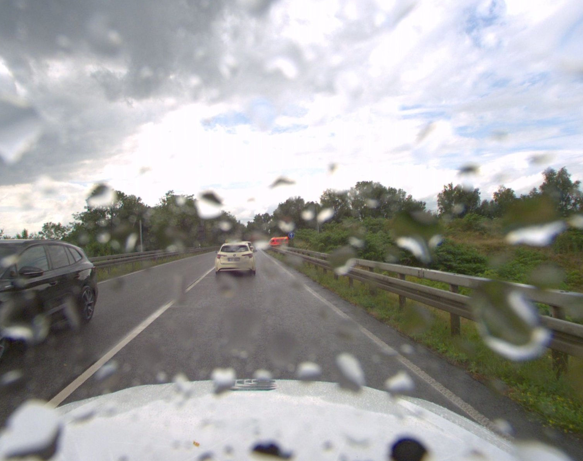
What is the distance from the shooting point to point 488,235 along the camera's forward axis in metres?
62.5

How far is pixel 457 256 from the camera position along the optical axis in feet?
106

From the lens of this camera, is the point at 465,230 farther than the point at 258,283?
Yes

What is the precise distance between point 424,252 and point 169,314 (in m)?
27.1

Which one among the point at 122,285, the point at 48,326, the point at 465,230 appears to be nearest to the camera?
the point at 48,326

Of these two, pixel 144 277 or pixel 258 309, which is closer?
pixel 258 309

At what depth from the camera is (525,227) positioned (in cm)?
6756

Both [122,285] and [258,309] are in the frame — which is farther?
[122,285]

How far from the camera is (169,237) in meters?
47.3

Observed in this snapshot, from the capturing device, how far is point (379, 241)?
31455 mm

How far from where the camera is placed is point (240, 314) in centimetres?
751

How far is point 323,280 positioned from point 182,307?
596 centimetres

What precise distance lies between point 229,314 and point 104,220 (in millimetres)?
62821

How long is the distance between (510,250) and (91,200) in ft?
206

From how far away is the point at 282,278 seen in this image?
48.0ft

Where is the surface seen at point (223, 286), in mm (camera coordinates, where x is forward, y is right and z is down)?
(12408, -2362, 1844)

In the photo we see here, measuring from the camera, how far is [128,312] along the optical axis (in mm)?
7678

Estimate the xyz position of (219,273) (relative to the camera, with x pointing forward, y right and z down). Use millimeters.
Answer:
(15625, -3158, 1811)

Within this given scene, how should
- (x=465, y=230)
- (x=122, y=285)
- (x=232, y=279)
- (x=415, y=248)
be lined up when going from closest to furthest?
(x=122, y=285), (x=232, y=279), (x=415, y=248), (x=465, y=230)

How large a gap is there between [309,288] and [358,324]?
16.6 ft

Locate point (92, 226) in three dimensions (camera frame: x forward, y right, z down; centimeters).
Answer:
(6521, -3696, -79)

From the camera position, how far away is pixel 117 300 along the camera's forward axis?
30.5 feet

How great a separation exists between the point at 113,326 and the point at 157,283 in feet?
23.0
